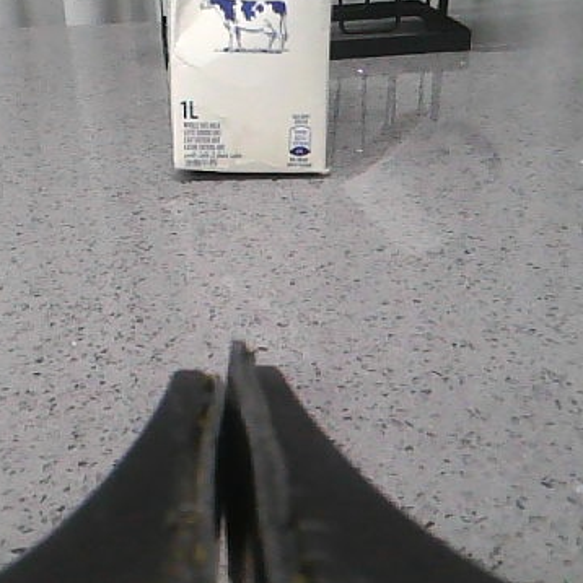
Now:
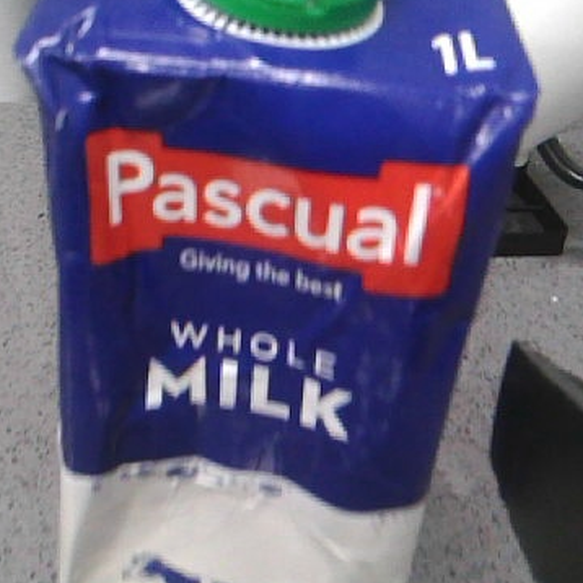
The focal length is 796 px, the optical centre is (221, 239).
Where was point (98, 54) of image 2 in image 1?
out of view
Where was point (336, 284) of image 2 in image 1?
out of view
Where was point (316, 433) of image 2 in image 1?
out of view
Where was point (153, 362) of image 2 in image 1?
out of view
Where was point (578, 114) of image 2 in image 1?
out of view
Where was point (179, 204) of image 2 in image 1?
out of view
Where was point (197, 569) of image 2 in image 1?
out of view
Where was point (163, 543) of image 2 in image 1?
out of view
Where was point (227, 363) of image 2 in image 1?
out of view
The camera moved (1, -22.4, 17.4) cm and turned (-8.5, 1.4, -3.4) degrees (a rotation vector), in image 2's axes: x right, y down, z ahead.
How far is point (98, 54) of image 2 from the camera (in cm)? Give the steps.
Same point in image 1: out of view, so can't triangulate
Depth ≈ 10.9 cm
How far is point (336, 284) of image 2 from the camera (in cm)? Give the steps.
Same point in image 1: out of view, so can't triangulate
Depth ≈ 12.1 cm
